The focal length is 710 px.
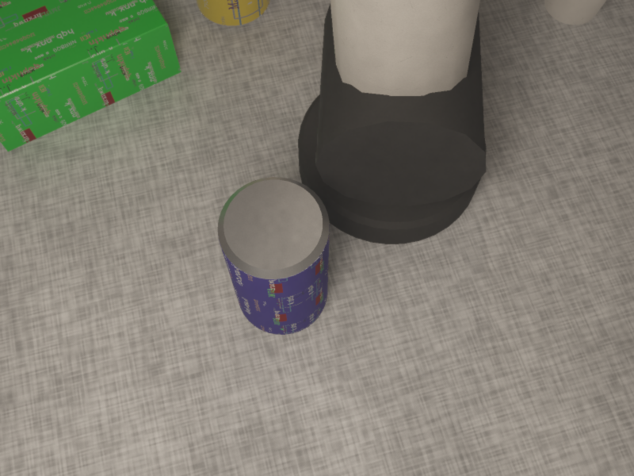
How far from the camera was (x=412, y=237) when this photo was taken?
1.746 ft

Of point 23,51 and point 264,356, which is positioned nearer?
point 264,356

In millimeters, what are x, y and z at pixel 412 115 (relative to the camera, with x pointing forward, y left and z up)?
(412, -55, 71)

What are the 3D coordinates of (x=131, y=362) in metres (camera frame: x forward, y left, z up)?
(0.508, 0.132, -0.088)

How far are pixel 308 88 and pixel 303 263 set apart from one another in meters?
0.240

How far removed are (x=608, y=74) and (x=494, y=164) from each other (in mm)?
137

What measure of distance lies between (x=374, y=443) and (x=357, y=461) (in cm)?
1.7

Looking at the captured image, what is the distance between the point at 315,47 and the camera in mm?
620

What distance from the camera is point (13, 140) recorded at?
1.870ft

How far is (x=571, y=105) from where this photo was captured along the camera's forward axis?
595 mm

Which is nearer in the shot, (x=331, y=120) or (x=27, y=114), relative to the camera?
(x=331, y=120)

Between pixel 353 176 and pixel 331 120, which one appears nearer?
pixel 331 120

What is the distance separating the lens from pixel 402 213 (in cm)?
51.6

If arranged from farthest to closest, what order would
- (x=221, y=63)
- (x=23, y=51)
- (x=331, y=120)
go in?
(x=221, y=63), (x=23, y=51), (x=331, y=120)

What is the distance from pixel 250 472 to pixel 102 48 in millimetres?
329

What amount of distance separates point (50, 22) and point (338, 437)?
1.248 ft

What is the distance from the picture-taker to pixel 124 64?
565 millimetres

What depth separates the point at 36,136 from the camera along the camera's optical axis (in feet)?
1.904

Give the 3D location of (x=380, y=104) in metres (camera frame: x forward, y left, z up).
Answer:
(0.418, -0.037, 0.078)

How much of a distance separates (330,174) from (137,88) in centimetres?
21.9

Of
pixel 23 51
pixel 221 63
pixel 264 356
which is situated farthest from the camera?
pixel 221 63

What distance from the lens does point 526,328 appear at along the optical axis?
0.518m

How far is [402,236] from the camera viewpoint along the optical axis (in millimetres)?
528
